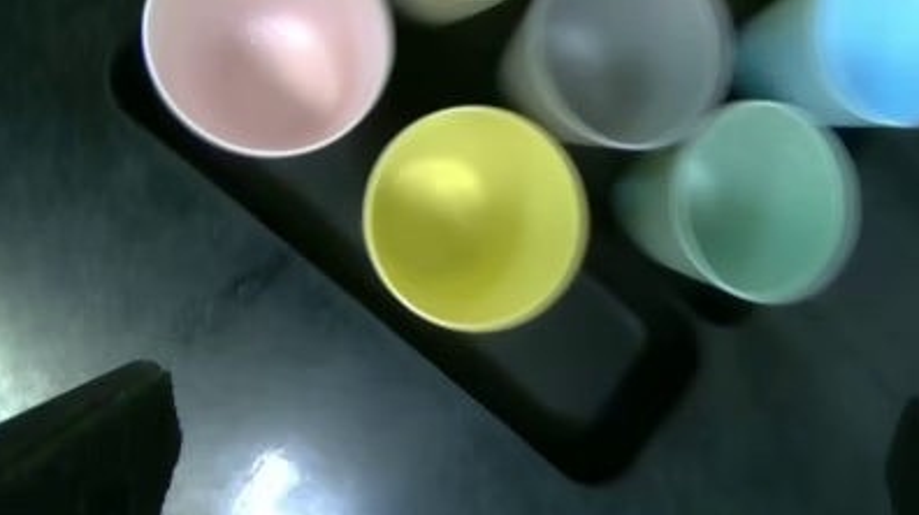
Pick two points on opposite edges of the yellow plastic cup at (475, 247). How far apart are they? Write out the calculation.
True size: about 7.8 cm
Opposite edges: (475, 107), (475, 330)
Size in pixels = 330 - 107 = 223 px
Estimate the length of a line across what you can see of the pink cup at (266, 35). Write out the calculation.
True size: about 7.7 cm
Opposite edges: (142, 35), (391, 35)
Size in pixels = 391 - 142 = 249 px
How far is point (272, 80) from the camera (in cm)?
28.6
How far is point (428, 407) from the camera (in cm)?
34.2
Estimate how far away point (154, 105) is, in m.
0.312
